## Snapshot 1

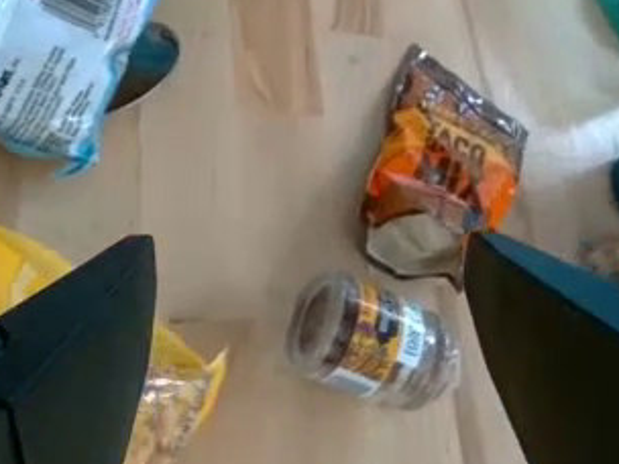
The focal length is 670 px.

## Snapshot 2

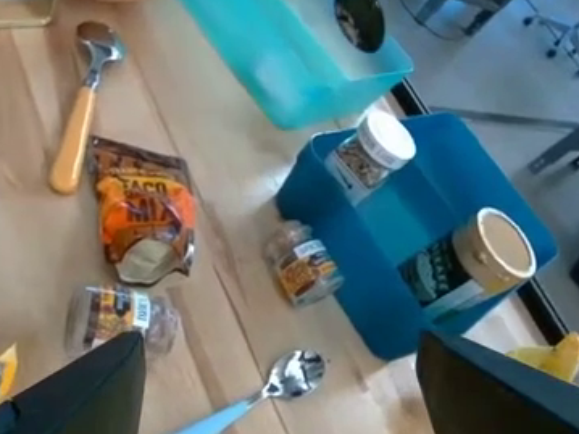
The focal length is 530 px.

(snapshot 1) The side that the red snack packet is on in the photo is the right.
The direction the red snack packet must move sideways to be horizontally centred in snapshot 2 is right.
